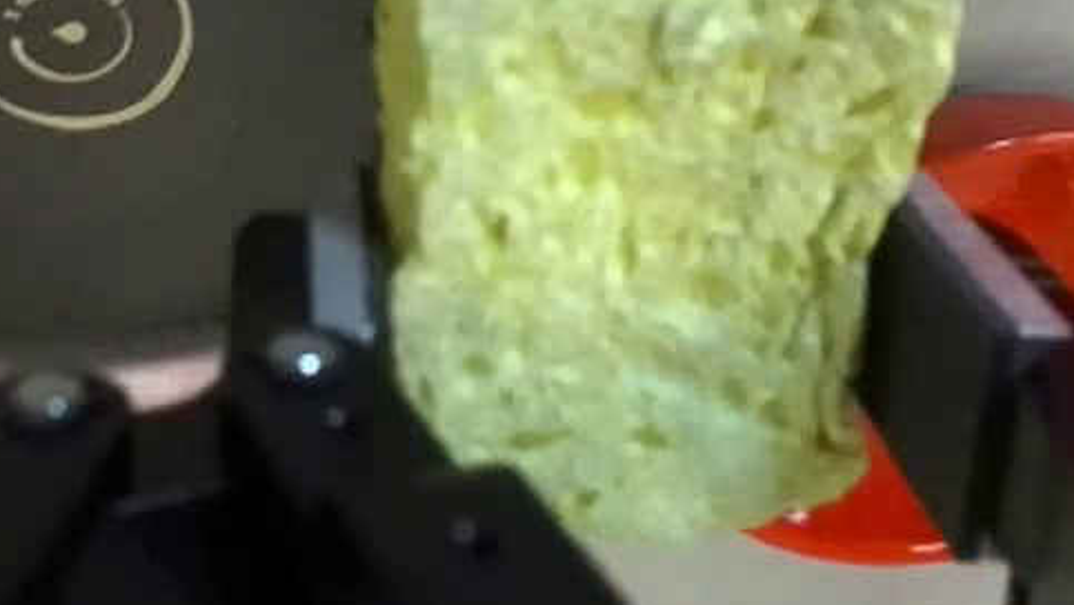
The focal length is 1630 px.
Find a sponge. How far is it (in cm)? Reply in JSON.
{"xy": [663, 58], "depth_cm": 14.1}
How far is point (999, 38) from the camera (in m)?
0.42
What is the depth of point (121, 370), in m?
0.46
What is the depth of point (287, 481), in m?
0.11
